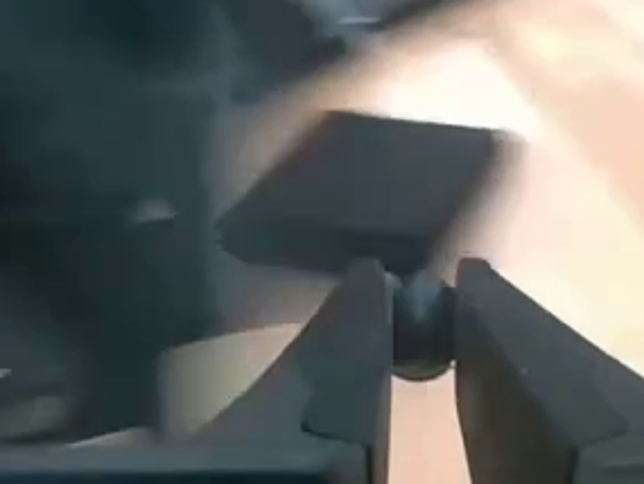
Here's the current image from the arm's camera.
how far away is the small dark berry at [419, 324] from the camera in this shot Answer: Looking through the camera, the small dark berry at [419, 324] is about 100 millimeters away.
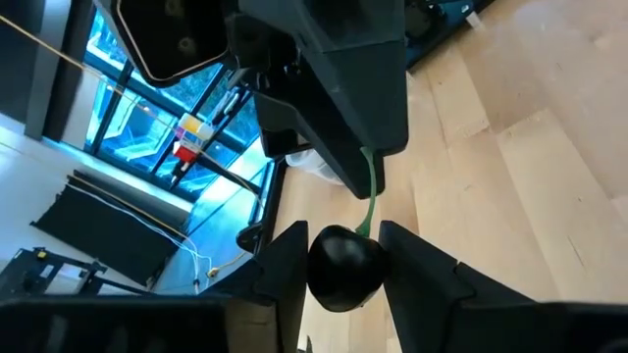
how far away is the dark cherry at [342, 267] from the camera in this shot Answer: Looking through the camera, the dark cherry at [342, 267] is about 91 millimeters away.
